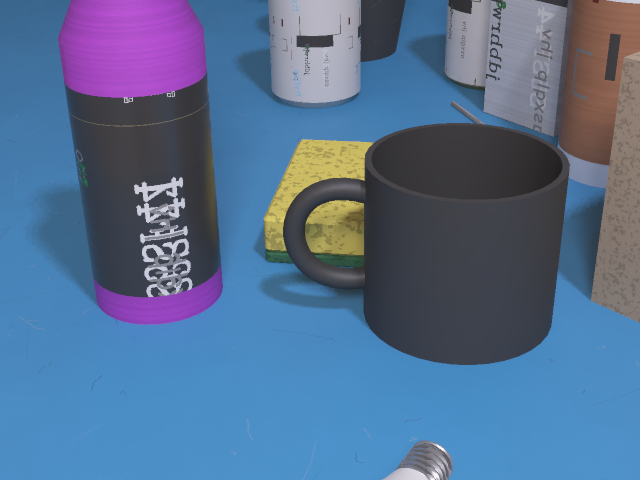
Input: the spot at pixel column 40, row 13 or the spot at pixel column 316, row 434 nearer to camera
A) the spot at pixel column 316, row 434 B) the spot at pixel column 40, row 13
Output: A
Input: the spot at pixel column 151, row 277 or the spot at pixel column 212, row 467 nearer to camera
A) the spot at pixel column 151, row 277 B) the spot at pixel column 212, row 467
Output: B
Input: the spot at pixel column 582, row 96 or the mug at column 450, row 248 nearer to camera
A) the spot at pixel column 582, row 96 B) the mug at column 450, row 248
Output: B
